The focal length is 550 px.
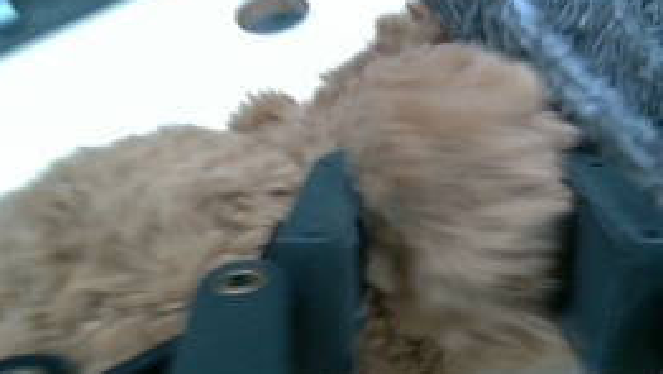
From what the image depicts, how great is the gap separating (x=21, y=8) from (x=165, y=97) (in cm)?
152.7

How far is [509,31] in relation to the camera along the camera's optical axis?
11.3 cm

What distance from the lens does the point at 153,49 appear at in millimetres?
365

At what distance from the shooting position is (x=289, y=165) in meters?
0.129

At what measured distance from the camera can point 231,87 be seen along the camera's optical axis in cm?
33.3

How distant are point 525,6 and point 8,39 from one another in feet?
5.511

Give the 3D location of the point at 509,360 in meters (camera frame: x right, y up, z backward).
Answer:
(0.032, -0.031, -0.096)

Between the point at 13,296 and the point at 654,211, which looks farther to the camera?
the point at 13,296

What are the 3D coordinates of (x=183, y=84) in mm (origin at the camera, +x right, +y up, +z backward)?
(-87, 61, -341)

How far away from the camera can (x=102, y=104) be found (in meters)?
0.338

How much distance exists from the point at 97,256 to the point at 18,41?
5.337 ft

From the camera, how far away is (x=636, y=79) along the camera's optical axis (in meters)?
0.122

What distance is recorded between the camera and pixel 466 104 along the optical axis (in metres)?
0.094

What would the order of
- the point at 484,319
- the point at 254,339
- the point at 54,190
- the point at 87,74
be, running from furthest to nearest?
1. the point at 87,74
2. the point at 54,190
3. the point at 484,319
4. the point at 254,339

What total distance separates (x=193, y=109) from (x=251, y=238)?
0.233 meters

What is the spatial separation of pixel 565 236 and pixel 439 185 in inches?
0.90

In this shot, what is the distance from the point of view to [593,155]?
11.0 cm

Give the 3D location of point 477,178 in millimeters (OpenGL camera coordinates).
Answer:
(25, 1, -91)

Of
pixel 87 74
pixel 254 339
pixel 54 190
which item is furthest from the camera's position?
pixel 87 74

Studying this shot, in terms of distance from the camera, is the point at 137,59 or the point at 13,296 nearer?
the point at 13,296

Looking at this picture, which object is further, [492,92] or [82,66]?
[82,66]

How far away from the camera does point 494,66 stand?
0.099 meters

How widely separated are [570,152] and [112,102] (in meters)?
0.297
